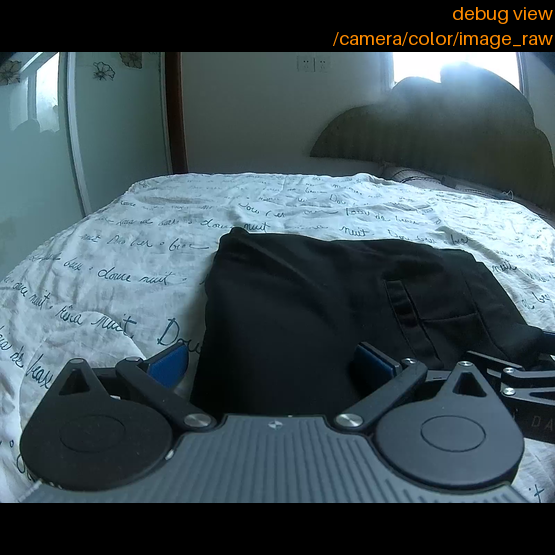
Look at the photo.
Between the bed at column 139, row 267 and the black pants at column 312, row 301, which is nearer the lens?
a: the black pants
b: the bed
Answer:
a
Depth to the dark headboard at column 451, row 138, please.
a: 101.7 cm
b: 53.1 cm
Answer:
a
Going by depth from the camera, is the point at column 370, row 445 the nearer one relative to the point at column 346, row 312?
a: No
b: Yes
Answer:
b
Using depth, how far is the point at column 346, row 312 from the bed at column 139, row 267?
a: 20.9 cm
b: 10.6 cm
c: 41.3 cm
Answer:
a
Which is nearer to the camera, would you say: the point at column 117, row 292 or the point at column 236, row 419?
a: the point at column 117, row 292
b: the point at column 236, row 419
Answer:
b
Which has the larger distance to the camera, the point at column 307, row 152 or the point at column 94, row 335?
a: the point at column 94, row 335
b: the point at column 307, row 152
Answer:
b
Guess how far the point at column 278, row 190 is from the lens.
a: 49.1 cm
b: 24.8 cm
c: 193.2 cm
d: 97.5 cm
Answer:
a
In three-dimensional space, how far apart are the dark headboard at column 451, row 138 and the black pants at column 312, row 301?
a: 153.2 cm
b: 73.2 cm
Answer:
a
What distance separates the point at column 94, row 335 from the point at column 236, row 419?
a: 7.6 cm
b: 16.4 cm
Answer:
b
